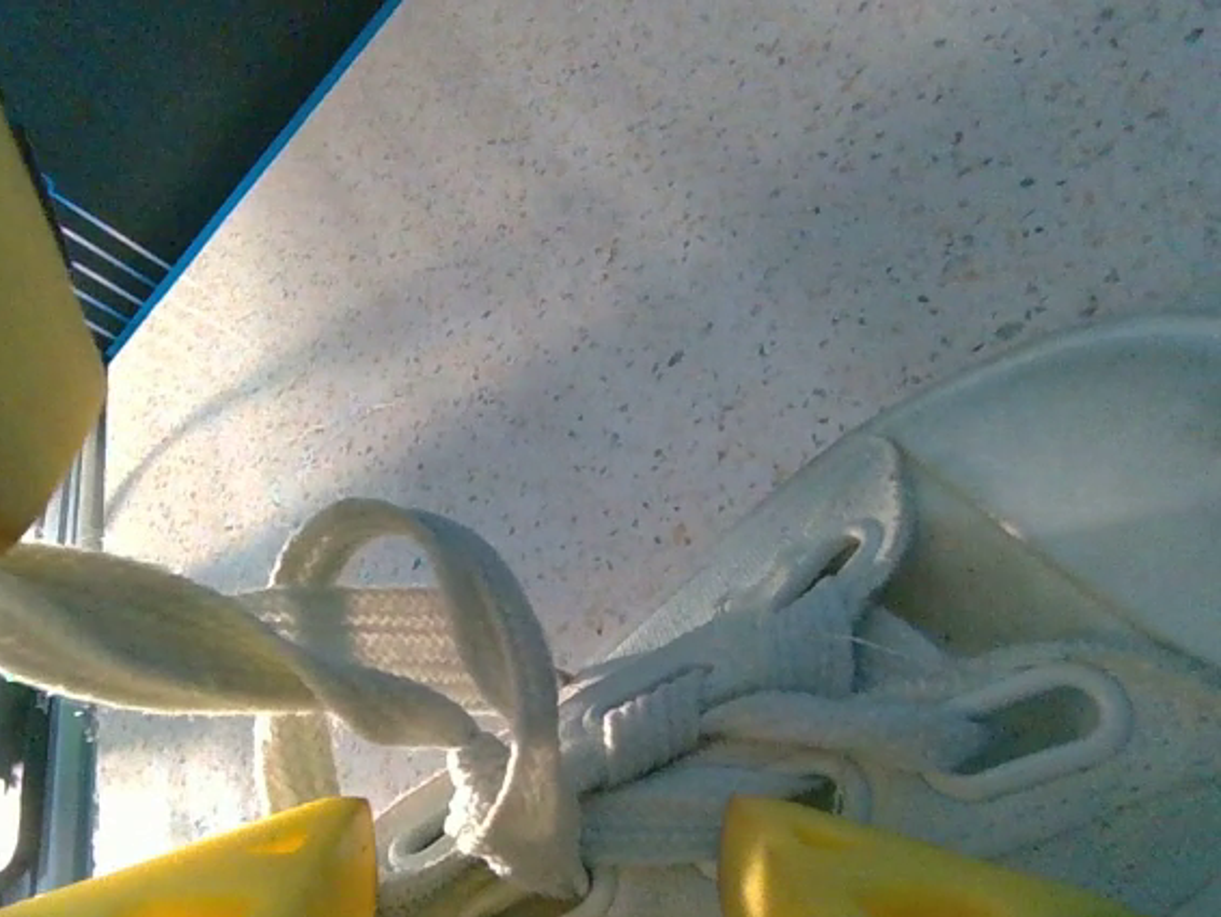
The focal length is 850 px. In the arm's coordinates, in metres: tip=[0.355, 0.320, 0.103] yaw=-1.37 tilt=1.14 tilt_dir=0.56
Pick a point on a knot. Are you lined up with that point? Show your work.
Knot: pixel (648, 732)
Where the gripper would land if lowered straight down: (651, 869)
Error right in the picture ≈ 0.002 m
Error up in the picture ≈ 0.017 m
Picture right, in the arm's axes = (cos(yaw), sin(yaw)) = (cos(-1.37), sin(-1.37)) = (0.199, -0.980)
Picture up, in the arm's axes = (-sin(yaw), cos(yaw)) = (0.980, 0.199)
Move = error right × picture right + error up × picture up = 0.002 × (0.199, -0.980) + 0.017 × (0.980, 0.199) = (0.017, 0.001) m
Target = tip + move = (0.355, 0.320) + (0.017, 0.001) = (0.372, 0.321) m
Distance to move = √(0.017² + 0.001²) = 0.017 m
Lined up (within 0.02 m)? 0.017 < 0.02, so yes
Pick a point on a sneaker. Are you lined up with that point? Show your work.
Sneaker: pixel (915, 652)
Where the gripper would land if lowered straight down: (651, 869)
Error right in the picture ≈ 0.035 m
Error up in the picture ≈ 0.027 m
Picture right, in the arm's axes = (cos(yaw), sin(yaw)) = (cos(-1.37), sin(-1.37)) = (0.199, -0.980)
Picture up, in the arm's axes = (-sin(yaw), cos(yaw)) = (0.980, 0.199)
Move = error right × picture right + error up × picture up = 0.035 × (0.199, -0.980) + 0.027 × (0.980, 0.199) = (0.033, -0.029) m
Target = tip + move = (0.355, 0.320) + (0.033, -0.029) = (0.388, 0.291) m
Distance to move = √(0.033² + (-0.029)²) = 0.044 m
Lined up (within 0.02 m)? 0.044 ≥ 0.02, so no
